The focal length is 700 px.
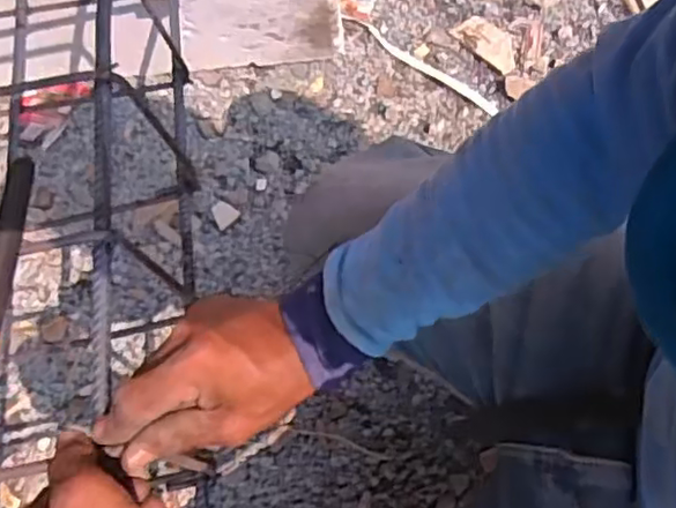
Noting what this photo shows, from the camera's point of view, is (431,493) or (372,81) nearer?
(431,493)

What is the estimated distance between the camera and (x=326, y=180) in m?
0.587

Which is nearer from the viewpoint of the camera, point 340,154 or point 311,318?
point 311,318

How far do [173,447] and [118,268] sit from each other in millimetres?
495

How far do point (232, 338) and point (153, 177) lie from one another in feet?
1.891

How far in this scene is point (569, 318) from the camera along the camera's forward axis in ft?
1.570

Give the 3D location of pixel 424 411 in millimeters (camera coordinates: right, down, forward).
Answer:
(101, 173, 788)

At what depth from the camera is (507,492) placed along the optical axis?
0.483 m

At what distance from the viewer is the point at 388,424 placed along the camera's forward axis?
792 mm

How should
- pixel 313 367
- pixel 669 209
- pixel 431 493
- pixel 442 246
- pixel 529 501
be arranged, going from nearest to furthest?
pixel 669 209
pixel 442 246
pixel 313 367
pixel 529 501
pixel 431 493

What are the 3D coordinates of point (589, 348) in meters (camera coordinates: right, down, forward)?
(0.174, 0.064, 0.467)

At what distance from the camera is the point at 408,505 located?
75.8cm

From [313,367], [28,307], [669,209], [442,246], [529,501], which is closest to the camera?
[669,209]

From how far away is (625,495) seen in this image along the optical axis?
1.419ft

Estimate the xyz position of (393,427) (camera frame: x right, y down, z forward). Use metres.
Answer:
(0.066, 0.190, 0.790)

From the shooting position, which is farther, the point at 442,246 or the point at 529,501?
the point at 529,501

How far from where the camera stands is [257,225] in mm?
890

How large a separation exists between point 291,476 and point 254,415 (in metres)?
0.403

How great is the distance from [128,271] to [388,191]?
1.402 ft

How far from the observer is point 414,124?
91.3 centimetres

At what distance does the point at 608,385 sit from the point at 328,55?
0.642 metres

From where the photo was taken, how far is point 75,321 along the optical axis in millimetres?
871

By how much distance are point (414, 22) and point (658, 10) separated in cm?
71.6
